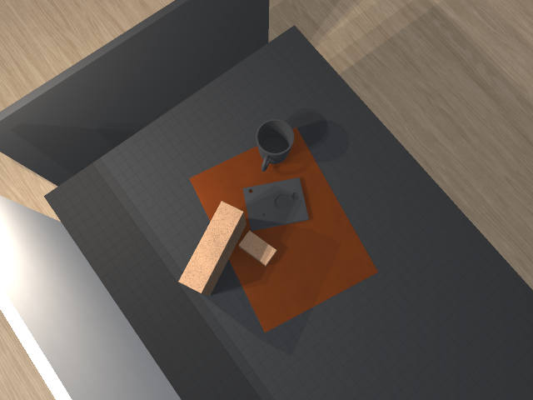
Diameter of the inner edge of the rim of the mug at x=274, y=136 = 0.085 m
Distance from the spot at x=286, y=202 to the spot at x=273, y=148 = 0.149 m
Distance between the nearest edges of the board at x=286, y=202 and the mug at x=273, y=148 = 0.033 m
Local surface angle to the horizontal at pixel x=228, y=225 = 0 degrees
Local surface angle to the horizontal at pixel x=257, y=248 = 0 degrees
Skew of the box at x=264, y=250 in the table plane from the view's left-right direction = 36 degrees
